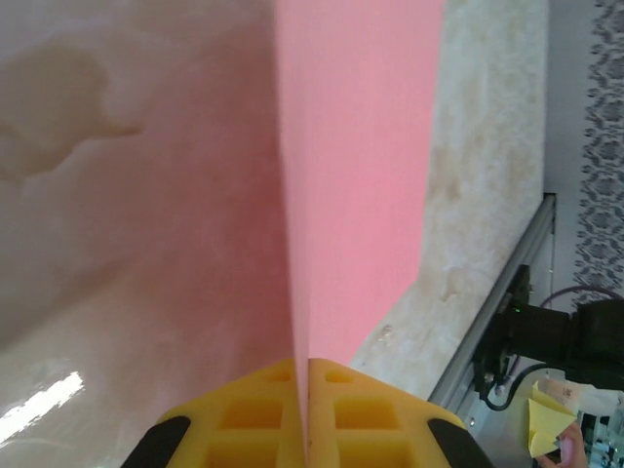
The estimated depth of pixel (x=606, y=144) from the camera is 58.8 cm.
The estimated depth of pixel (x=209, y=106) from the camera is 13.3 cm.
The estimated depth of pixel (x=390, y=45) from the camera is 21.5 cm.
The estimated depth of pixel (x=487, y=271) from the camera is 40.8 cm.
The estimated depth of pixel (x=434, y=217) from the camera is 28.6 cm.
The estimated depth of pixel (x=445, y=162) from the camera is 28.9 cm.
